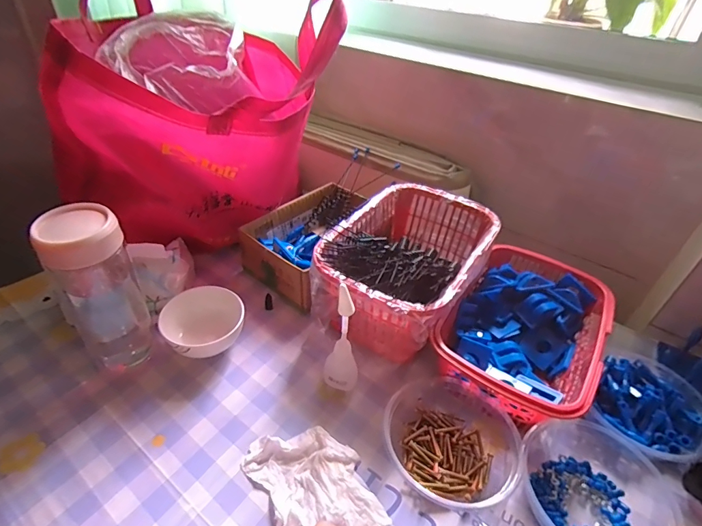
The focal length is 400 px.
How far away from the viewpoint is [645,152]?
2.603 feet

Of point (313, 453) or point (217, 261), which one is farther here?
point (217, 261)

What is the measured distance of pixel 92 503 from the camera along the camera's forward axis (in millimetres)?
322

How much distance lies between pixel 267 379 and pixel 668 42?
94.2 cm

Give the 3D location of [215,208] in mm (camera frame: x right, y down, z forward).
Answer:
(-179, -72, 519)

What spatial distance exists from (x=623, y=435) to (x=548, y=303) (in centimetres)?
14.3

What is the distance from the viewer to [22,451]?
0.351m

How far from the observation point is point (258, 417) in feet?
1.297

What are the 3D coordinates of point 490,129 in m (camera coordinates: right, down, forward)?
(0.248, -0.238, 0.730)

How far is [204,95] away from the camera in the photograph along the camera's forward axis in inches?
20.04

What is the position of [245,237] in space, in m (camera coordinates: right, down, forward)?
(-0.136, -0.033, 0.504)

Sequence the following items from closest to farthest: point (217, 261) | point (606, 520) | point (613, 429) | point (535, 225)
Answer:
point (606, 520), point (613, 429), point (217, 261), point (535, 225)

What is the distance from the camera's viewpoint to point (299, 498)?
0.337m

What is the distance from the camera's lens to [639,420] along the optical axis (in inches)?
15.85

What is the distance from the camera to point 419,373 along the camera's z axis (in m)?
0.455

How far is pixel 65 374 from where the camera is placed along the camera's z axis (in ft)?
1.348

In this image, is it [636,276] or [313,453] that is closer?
[313,453]

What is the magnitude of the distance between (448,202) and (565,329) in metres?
0.204

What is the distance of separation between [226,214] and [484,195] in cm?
44.3

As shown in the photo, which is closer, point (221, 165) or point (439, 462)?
point (439, 462)

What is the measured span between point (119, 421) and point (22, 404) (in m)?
0.102

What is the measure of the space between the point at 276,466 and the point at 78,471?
6.82 inches

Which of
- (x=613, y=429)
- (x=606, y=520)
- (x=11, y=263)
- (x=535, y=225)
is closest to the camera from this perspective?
(x=606, y=520)
